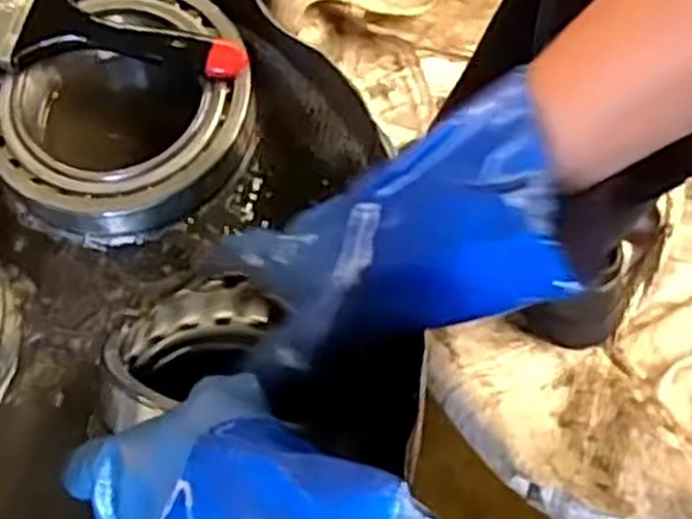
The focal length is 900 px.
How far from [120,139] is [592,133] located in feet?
1.167

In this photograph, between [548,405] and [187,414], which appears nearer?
[187,414]

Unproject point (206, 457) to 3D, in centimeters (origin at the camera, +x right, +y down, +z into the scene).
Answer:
(-5.8, 8.2, 36.9)

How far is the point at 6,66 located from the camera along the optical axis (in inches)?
20.56

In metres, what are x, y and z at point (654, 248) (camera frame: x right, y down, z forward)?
(0.300, -0.011, 0.887)

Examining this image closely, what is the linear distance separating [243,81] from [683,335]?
0.539 meters

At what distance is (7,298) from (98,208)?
81 mm

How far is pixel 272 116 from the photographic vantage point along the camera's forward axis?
0.558 metres

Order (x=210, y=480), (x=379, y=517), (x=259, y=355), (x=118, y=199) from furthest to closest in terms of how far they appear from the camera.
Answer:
(x=118, y=199) > (x=259, y=355) > (x=210, y=480) > (x=379, y=517)

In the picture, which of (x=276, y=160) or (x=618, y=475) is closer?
(x=276, y=160)

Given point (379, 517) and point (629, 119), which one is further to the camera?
point (629, 119)

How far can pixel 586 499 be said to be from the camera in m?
0.732

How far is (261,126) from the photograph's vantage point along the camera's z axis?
0.555 metres

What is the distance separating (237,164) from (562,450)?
39.7cm

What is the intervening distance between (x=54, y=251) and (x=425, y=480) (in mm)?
412

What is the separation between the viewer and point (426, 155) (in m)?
0.388

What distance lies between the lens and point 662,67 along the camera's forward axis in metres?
0.349

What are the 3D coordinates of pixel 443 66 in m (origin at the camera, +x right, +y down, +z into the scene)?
(0.100, -0.199, 0.921)

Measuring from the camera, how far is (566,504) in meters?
0.731

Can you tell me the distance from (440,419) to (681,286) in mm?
275

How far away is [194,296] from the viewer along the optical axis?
1.563 ft

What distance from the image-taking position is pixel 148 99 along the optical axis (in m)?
0.614

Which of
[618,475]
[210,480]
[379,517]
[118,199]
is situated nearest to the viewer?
[379,517]
